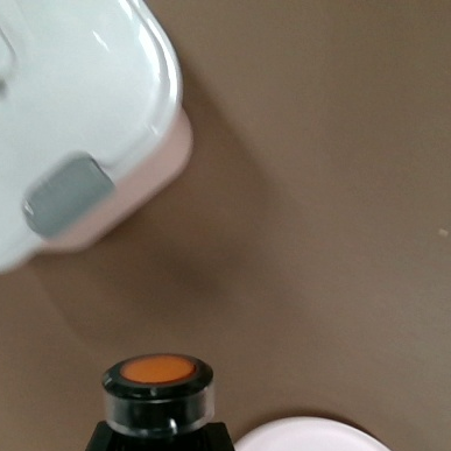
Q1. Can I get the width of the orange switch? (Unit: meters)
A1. 0.03 meters

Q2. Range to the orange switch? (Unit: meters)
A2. 0.12 meters

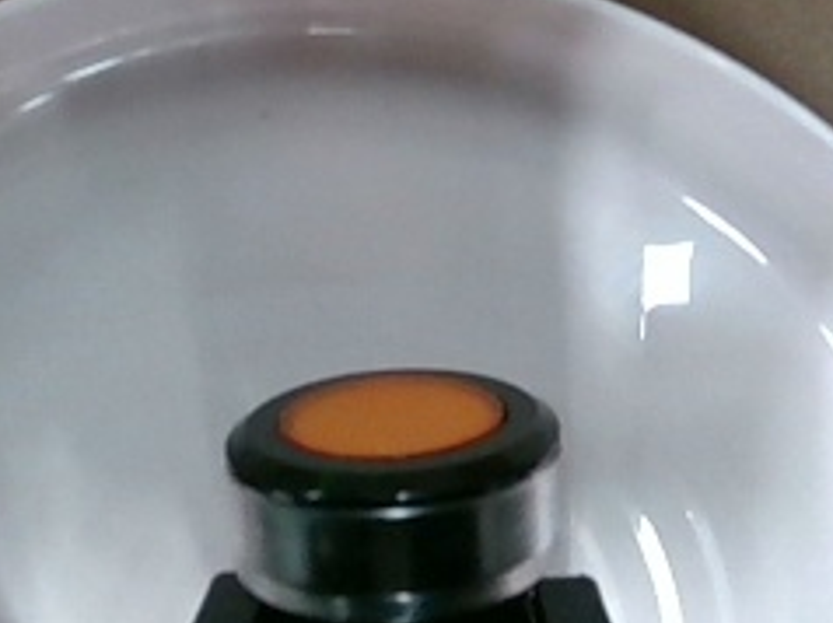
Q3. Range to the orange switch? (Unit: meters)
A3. 0.12 meters

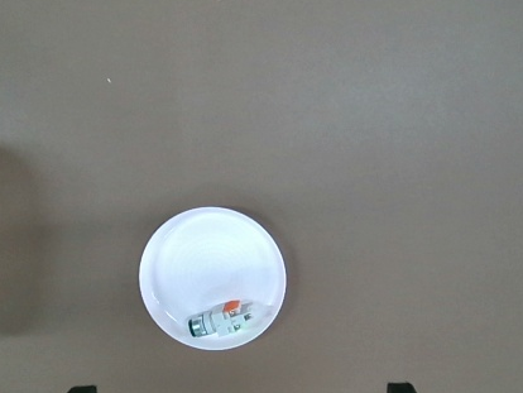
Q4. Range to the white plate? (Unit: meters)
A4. 0.62 meters

